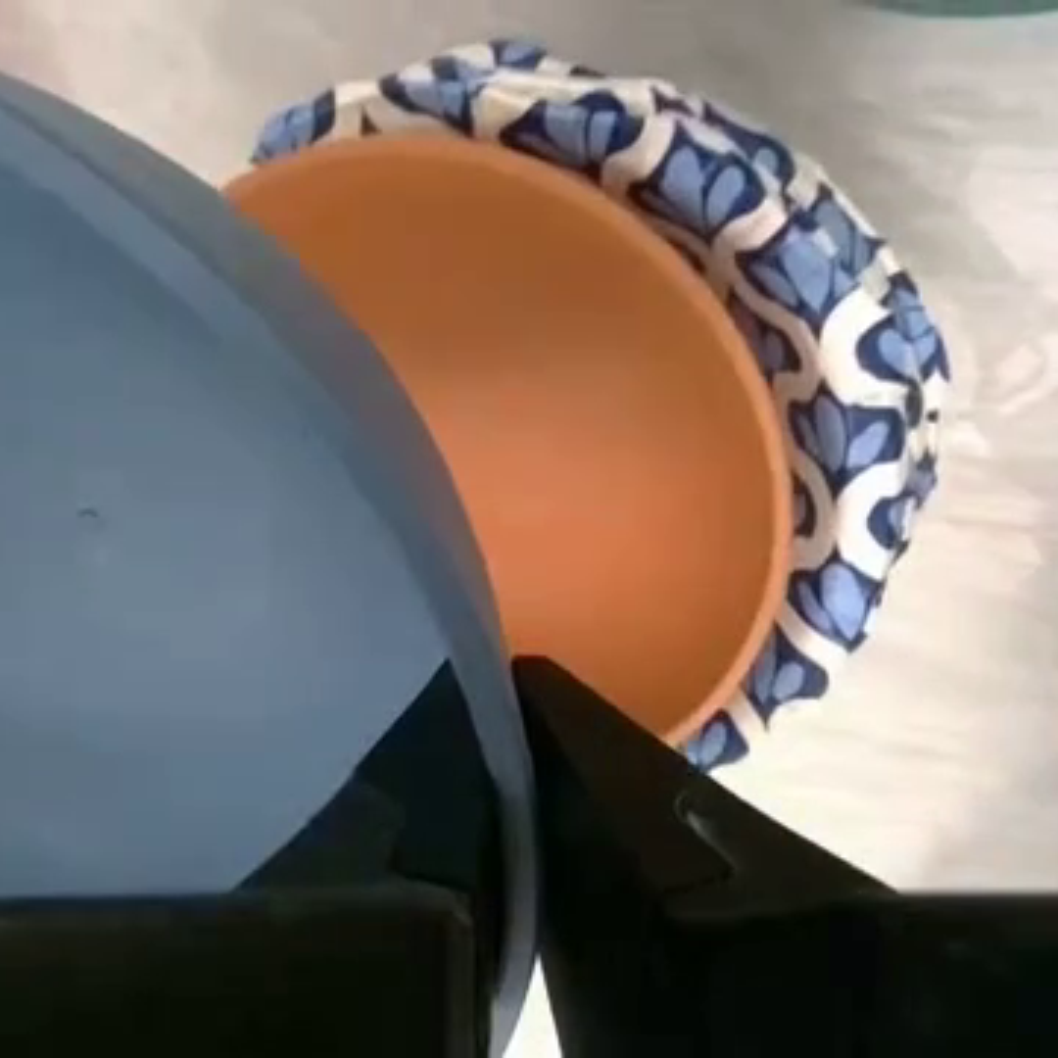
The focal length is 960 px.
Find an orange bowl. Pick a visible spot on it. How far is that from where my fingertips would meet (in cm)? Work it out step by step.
Where the fingertips would meet: at (503, 706), depth ≈ 11.0 cm
Orange bowl: at (677, 568), depth ≈ 19.7 cm
Ahead = object depth - fingertip depth = 19.7 - 11.0 = 8.7 cm
Right of the fingertips ≈ 4.4 cm
Down from the fingertips ≈ -1.3 cm
Total distance = sqrt(ahead^2 + right^2 + down^2) = sqrt(8.7^2 + 4.4^2 + (-1.3)^2) = 9.8 cm
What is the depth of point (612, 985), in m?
0.068
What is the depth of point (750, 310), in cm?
19.7
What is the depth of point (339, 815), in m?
0.069
